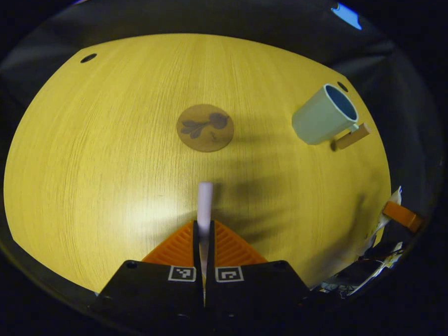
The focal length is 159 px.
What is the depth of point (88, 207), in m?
0.149
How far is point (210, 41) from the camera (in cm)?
30.9
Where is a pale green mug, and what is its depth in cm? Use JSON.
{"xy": [323, 117], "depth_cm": 16.4}
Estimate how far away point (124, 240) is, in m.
0.145
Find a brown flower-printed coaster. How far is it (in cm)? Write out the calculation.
Pixel: (204, 128)
Opposite edges: (176, 128), (233, 128)
Size in the image = 233 - 176 = 57 px
True size ≈ 7.6 cm
Depth = focal length * true size / size in the image = 159 * 7.6 / 57 = 21.2 cm
